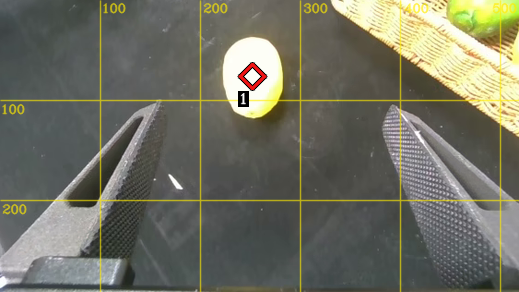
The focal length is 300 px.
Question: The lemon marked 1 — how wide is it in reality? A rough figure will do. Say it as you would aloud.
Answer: Six centimetres

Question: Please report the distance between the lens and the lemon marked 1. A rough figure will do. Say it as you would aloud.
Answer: Twenty-nine centimetres

